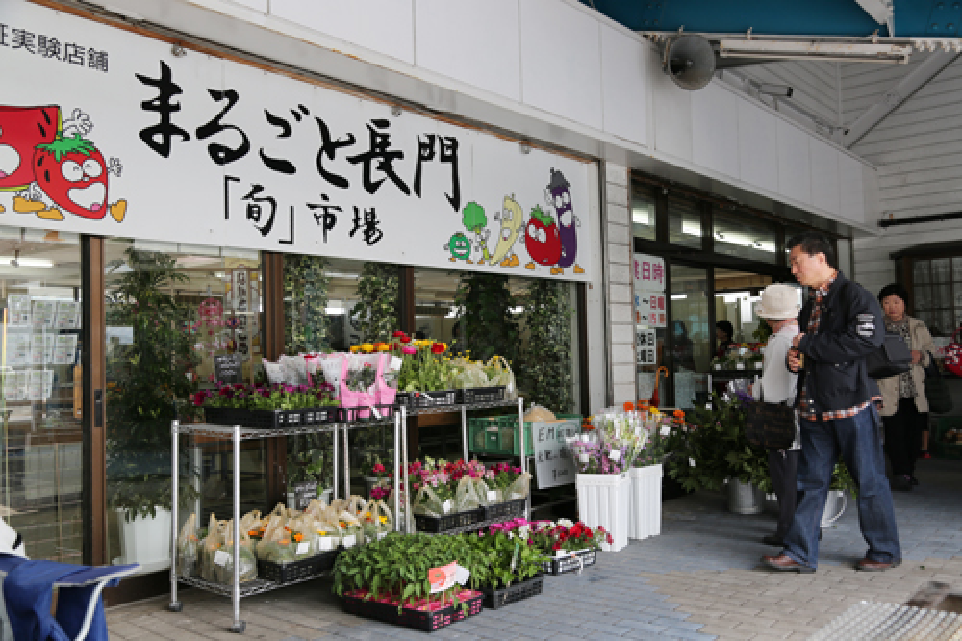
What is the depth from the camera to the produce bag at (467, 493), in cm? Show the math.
Edge pixels: (467, 475), (467, 510)
Real span across the view ≈ 23.3 cm
Span in pixels = 510 - 475 = 35 px
Focal length ≈ 780 px
Depth = focal length · real span / span in pixels = 780 · 23.3 / 35 = 519.3 cm
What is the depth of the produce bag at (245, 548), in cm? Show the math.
Edge pixels: (225, 520), (230, 585)
Real span across the view ≈ 35.7 cm
Span in pixels = √((230 - 225)² + (585 - 520)²) = 65 px
Depth = focal length · real span / span in pixels = 780 · 35.7 / 65 = 428.4 cm
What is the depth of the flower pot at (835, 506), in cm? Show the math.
Edge pixels: (839, 489), (829, 528)
Real span across the view ≈ 31.9 cm
Span in pixels = √((839 - 829)² + (528 - 489)²) = 40 px
Depth = focal length · real span / span in pixels = 780 · 31.9 / 40 = 622.0 cm
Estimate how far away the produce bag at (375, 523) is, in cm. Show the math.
Edge pixels: (374, 500), (374, 540)
Real span across the view ≈ 24.4 cm
Span in pixels = 540 - 500 = 40 px
Depth = focal length · real span / span in pixels = 780 · 24.4 / 40 = 475.8 cm
